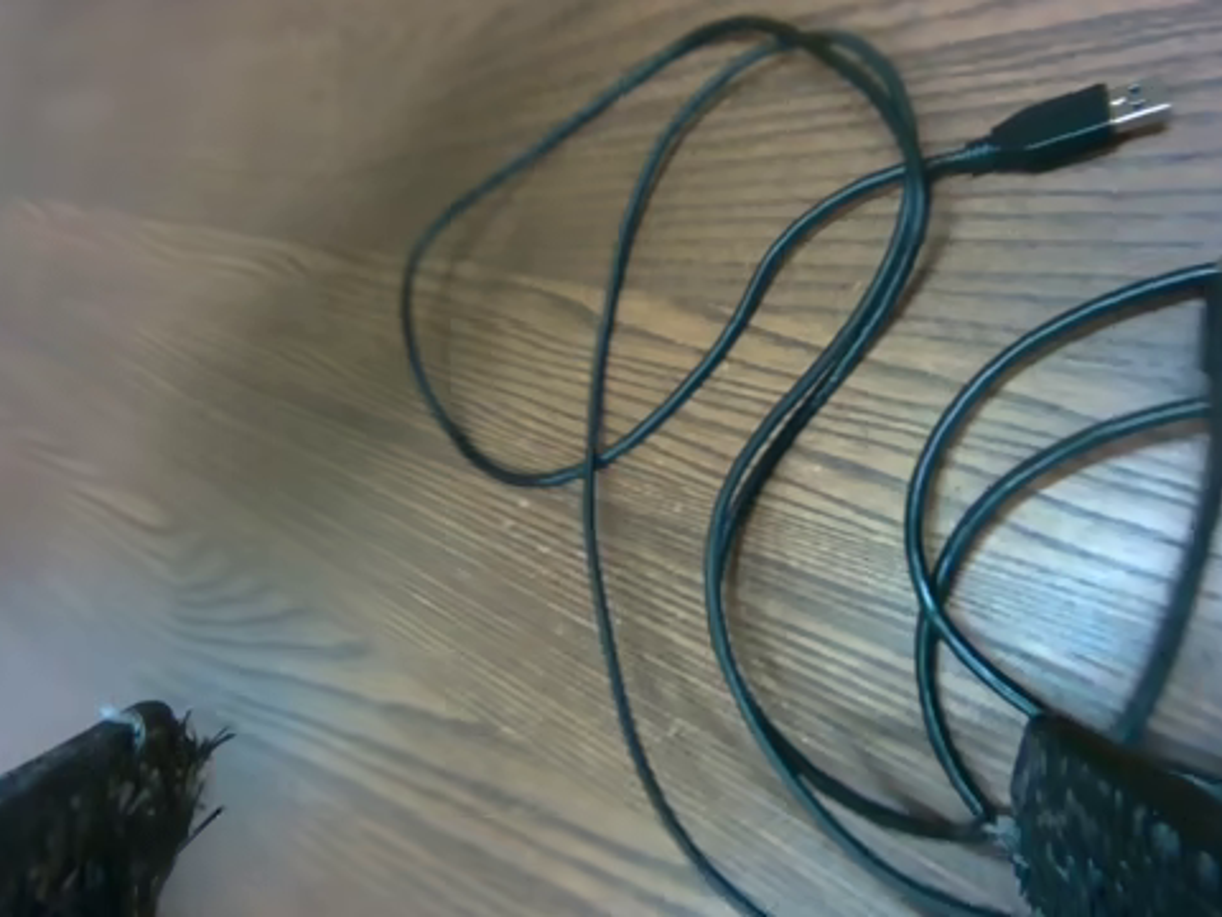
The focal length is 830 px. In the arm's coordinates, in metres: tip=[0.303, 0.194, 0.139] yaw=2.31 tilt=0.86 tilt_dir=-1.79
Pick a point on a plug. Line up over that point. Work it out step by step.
Plug: at (1075, 115)
Where the gripper would land: (927, 704)
Gap right in the picture ~ 0.051 m
Gap up in the picture ~ 0.148 m
Picture right, in the arm's axes = (cos(yaw), sin(yaw)) = (cos(2.31), sin(2.31)) = (-0.674, 0.739)
Picture up, in the arm's axes = (-sin(yaw), cos(yaw)) = (-0.739, -0.674)
Move = gap right * picture right + gap up * picture up = 0.051 * (-0.674, 0.739) + 0.148 * (-0.739, -0.674) = (-0.144, -0.062) m
Goal = tip + move = (0.303, 0.194) + (-0.144, -0.062) = (0.159, 0.132) m
Length of the move = sqrt((-0.144)**2 + (-0.062)**2) = 0.157 m
Lined up already (within 0.02 m)? 0.157 >= 0.02, so no
